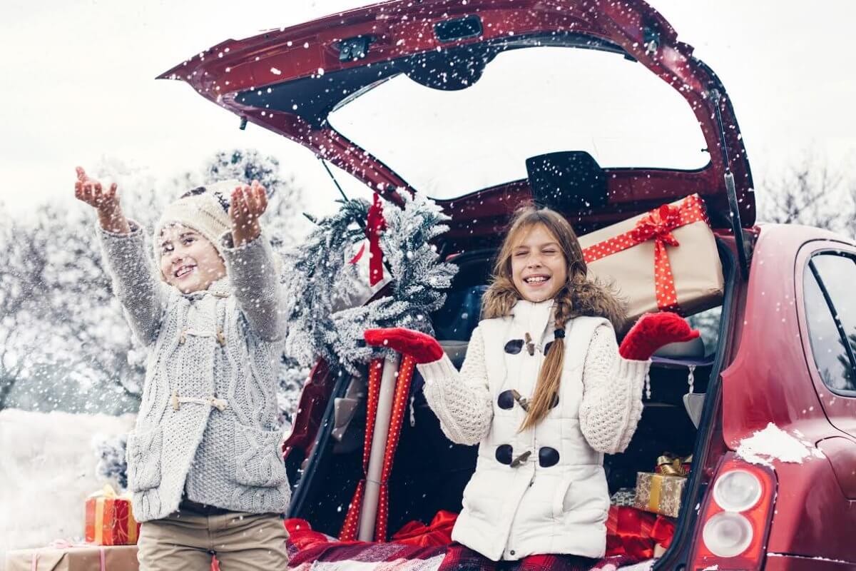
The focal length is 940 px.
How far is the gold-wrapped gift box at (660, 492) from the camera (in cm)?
298.8
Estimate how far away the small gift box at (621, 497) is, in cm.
323.7
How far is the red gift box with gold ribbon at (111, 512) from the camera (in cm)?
299.4
